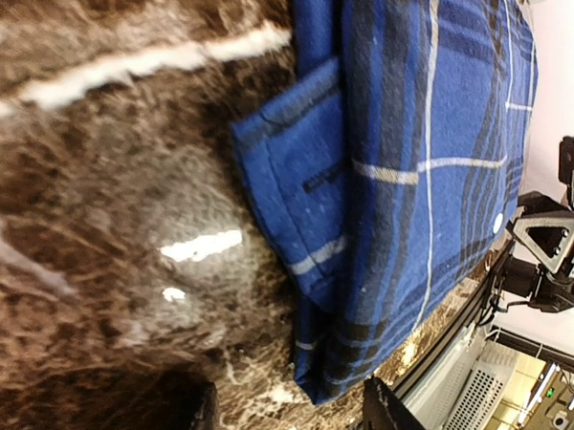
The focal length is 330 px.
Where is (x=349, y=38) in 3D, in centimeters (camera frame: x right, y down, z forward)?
(1.5, -4.2, 7.0)

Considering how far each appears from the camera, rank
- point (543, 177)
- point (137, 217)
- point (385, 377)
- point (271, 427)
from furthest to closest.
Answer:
point (543, 177)
point (385, 377)
point (271, 427)
point (137, 217)

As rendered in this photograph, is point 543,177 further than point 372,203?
Yes

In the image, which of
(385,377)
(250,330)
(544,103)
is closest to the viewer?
(250,330)

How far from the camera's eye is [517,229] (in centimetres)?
27.2

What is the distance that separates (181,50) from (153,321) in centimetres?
6.3

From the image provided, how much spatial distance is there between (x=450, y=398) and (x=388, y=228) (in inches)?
27.19

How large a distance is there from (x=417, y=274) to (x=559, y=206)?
30.6cm

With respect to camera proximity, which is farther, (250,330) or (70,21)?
(250,330)

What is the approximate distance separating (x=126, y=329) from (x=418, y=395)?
12.63 inches

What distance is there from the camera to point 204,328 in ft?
0.28

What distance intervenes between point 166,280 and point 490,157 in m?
0.14

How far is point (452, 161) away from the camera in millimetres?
120

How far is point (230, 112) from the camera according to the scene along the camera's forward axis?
75 mm

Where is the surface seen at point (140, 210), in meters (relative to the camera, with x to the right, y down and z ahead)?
(-0.031, -0.001, 0.065)

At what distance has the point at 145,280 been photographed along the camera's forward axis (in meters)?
0.07

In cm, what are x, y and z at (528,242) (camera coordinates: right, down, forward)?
(25.0, 2.7, 27.5)

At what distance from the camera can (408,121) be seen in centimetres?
7.4

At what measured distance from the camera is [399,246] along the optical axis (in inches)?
3.27

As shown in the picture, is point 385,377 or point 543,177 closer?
point 385,377

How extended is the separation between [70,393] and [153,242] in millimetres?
44

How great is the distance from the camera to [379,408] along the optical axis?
0.233ft

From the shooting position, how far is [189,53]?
64 millimetres
